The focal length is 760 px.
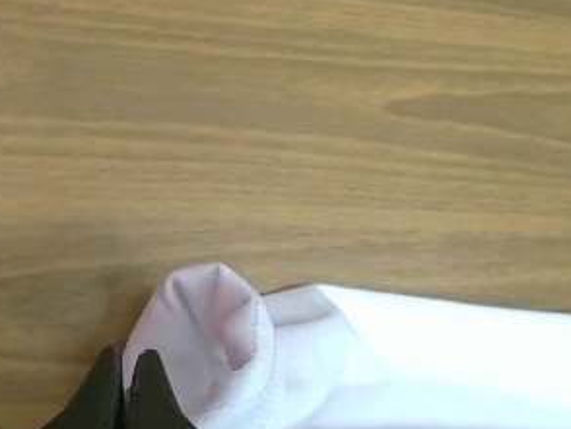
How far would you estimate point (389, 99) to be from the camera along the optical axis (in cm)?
26.6

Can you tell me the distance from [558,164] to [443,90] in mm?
52

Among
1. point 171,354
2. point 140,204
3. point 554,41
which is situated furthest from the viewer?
point 554,41

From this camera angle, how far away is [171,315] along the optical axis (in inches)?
8.02

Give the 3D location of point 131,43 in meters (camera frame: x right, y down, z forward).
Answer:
(-0.047, -0.052, 0.230)

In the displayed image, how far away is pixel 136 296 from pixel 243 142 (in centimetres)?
5.9

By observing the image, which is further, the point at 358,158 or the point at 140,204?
the point at 358,158

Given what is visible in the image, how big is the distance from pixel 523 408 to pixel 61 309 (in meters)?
0.158

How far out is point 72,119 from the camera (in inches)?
8.60

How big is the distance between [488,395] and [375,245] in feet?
0.204

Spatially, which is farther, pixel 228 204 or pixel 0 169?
pixel 228 204

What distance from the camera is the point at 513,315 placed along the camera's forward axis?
0.883 feet

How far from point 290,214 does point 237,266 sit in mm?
25

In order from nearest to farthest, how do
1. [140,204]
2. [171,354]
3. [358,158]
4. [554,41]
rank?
1. [171,354]
2. [140,204]
3. [358,158]
4. [554,41]

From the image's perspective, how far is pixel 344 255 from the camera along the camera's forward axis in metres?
0.250

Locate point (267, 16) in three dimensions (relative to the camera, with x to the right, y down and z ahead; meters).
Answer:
(-0.007, -0.063, 0.251)

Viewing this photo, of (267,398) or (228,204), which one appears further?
(228,204)

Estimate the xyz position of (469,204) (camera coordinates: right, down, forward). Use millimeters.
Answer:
(61, -3, 273)

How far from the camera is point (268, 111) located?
24.6 centimetres

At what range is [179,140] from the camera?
0.232 metres

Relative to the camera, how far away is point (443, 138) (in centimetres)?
27.3

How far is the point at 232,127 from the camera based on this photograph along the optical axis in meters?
0.240
